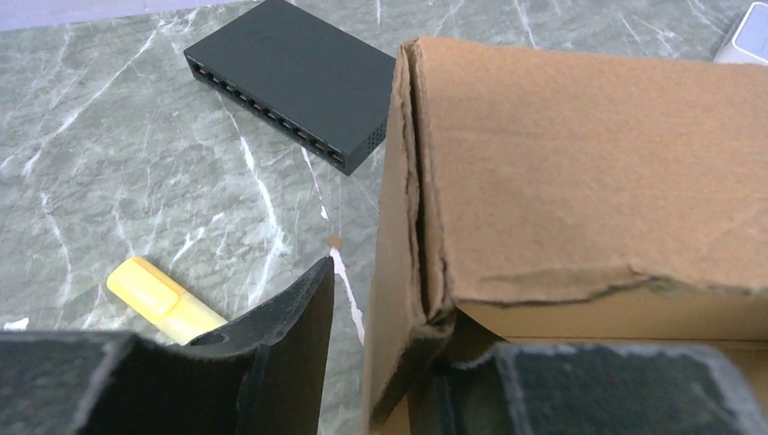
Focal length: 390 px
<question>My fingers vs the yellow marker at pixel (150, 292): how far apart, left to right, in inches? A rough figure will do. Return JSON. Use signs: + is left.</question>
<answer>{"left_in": 5}</answer>
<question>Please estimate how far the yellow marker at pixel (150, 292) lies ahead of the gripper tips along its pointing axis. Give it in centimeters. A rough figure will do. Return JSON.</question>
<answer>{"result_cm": 2}</answer>
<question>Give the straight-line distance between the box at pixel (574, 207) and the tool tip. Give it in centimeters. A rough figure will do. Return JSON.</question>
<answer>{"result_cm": 10}</answer>
